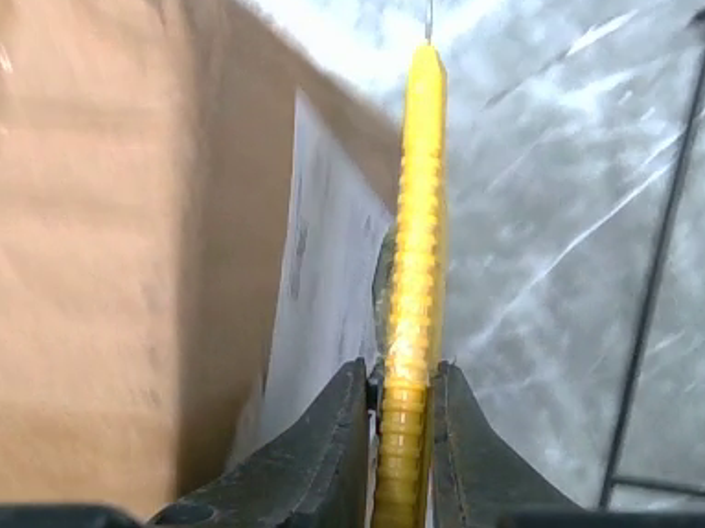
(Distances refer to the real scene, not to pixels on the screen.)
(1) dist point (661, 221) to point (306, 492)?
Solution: 283 mm
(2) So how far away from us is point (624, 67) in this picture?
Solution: 316 mm
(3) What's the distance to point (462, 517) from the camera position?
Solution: 72 mm
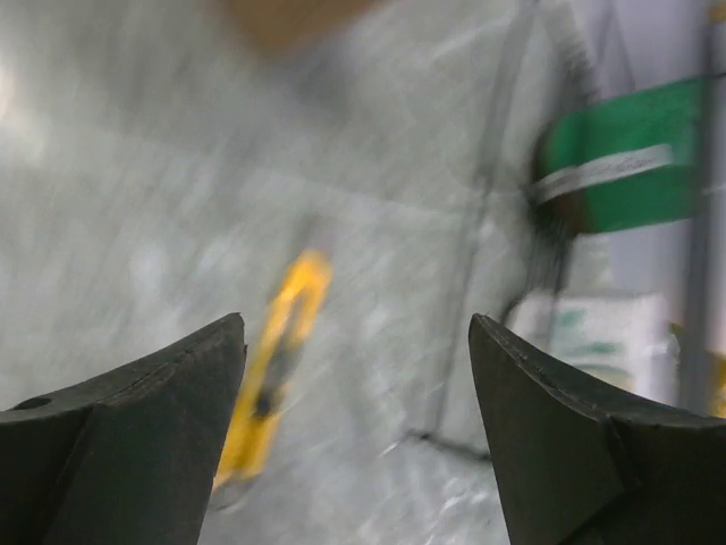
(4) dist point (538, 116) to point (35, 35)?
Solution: 399 mm
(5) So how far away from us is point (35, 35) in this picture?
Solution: 166 mm
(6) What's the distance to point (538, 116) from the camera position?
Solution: 434 mm
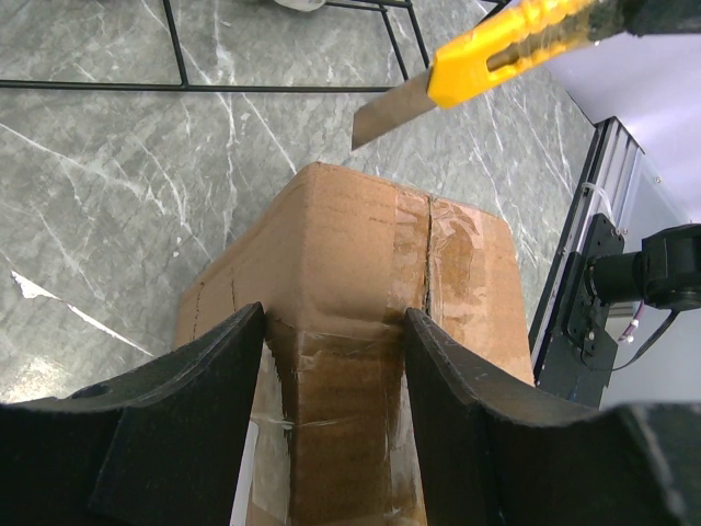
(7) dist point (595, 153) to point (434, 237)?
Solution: 616 mm
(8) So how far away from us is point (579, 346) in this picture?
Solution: 532 mm
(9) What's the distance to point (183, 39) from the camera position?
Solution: 345 mm
